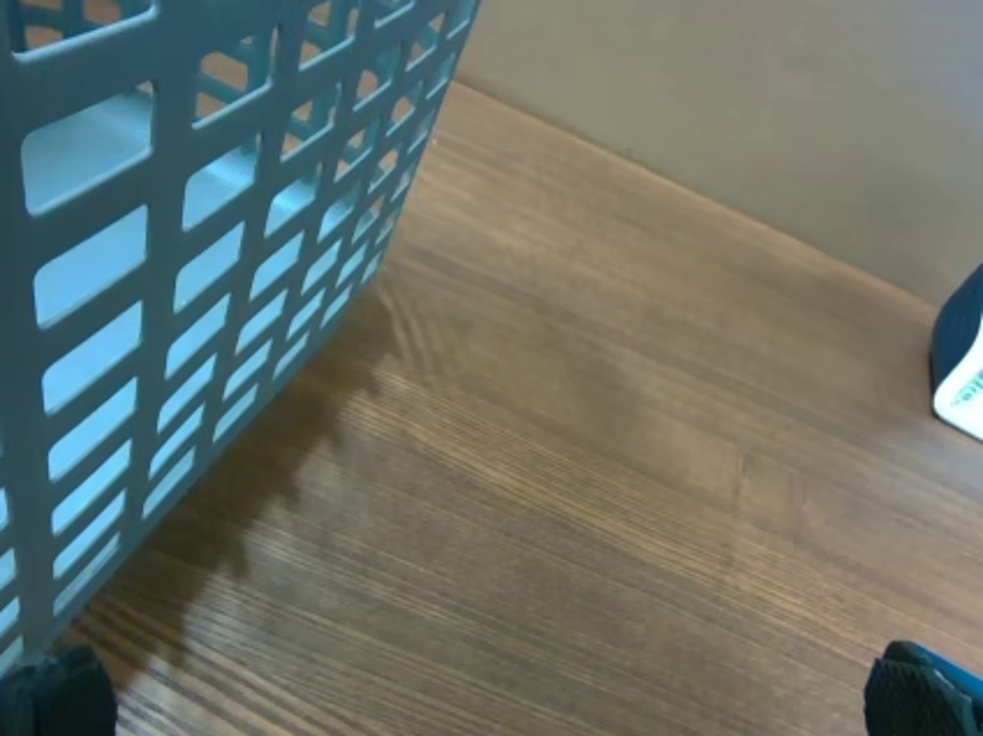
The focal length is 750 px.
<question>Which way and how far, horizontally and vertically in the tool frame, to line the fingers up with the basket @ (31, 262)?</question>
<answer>left by 0.068 m, then up by 0.045 m</answer>
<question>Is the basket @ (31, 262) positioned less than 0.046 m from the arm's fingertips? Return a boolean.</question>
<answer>false</answer>
